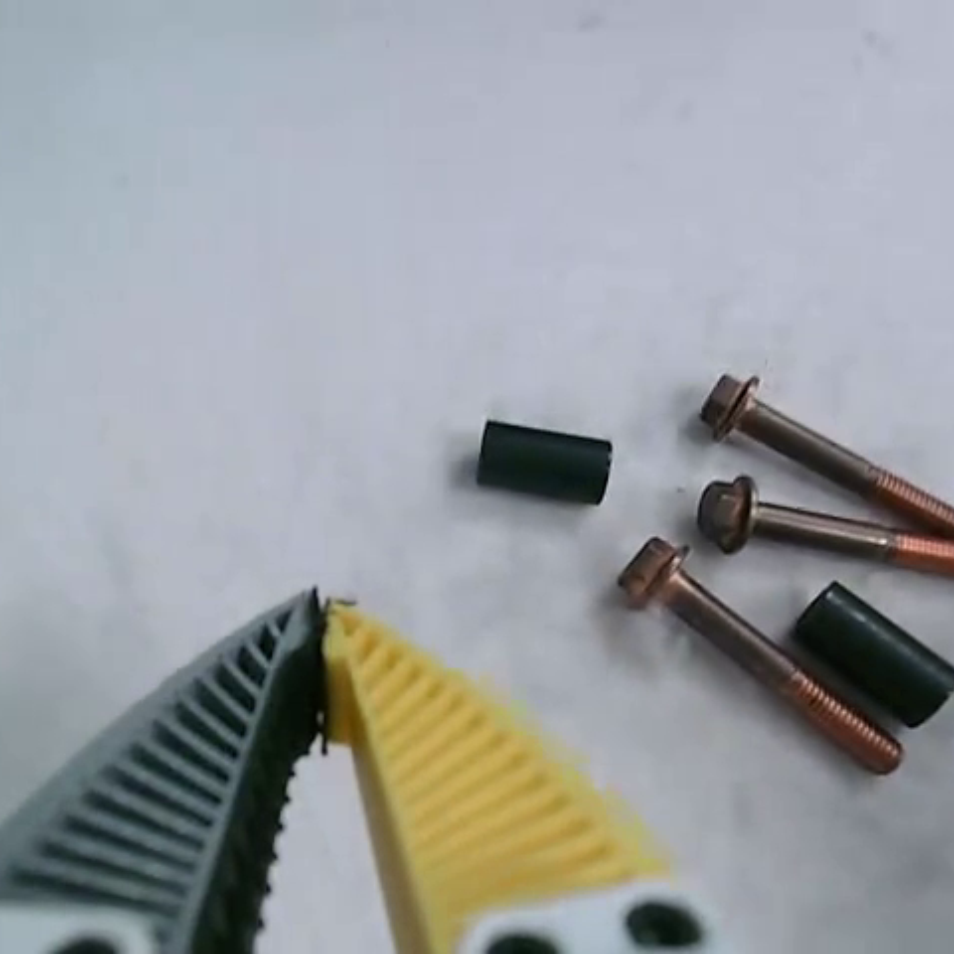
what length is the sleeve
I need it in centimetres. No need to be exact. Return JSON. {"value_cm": 3}
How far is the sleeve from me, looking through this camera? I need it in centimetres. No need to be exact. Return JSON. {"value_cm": 22}
